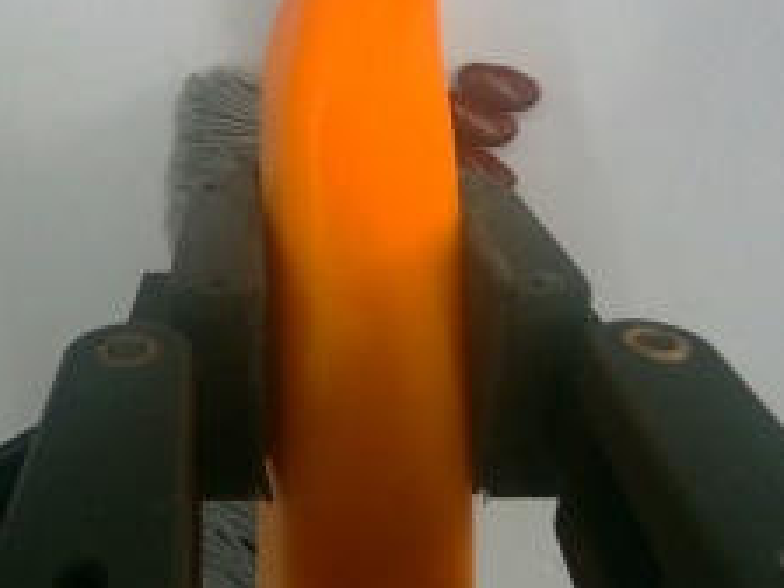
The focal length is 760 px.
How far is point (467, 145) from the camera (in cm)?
15.0
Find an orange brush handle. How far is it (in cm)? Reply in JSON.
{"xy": [365, 519], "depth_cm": 7.8}
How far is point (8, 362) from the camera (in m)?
0.15
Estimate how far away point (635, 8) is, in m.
0.15
